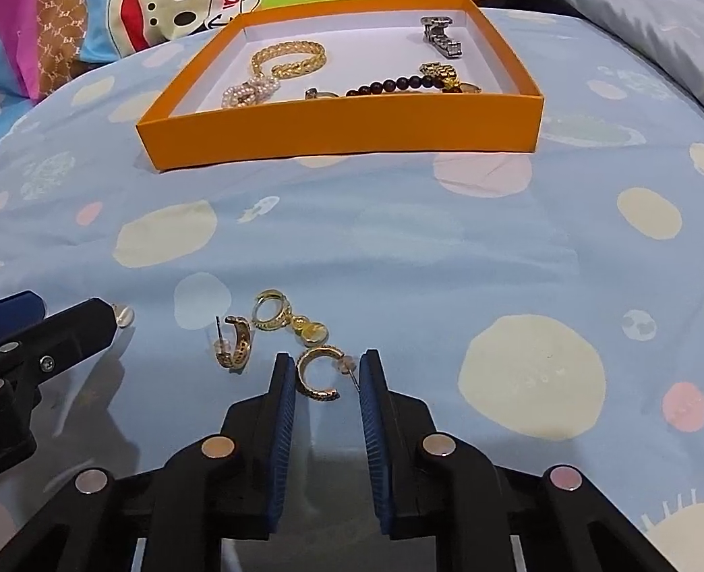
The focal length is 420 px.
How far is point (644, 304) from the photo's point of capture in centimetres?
12.8

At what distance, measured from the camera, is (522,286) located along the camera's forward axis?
0.141 m

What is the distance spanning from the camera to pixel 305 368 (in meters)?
0.132

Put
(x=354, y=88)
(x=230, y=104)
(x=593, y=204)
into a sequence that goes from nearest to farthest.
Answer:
(x=593, y=204)
(x=230, y=104)
(x=354, y=88)

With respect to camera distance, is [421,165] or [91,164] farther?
[91,164]

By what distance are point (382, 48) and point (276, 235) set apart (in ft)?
0.674

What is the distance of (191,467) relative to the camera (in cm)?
7.1

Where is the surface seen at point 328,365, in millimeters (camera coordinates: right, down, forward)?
(-7, 26, 132)

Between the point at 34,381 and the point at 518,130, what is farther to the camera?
the point at 518,130

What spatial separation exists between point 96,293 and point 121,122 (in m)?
0.177

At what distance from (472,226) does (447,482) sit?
112 mm

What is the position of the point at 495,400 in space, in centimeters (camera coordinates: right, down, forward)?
(4.3, 3.5, 11.8)

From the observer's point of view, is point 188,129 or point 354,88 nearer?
point 188,129

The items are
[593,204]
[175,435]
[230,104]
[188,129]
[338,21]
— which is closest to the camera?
[175,435]

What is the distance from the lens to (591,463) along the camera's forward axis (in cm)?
10.1

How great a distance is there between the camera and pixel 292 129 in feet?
0.618

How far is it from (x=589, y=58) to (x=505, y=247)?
0.782 ft

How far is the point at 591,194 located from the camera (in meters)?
0.166

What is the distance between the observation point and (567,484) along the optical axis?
66 millimetres

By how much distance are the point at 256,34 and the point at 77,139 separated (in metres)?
0.185

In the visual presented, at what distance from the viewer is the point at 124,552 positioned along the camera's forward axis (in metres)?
0.059

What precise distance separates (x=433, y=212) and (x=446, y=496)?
121 mm

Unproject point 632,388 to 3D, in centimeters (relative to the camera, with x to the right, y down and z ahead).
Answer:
(9.2, 3.4, 11.1)
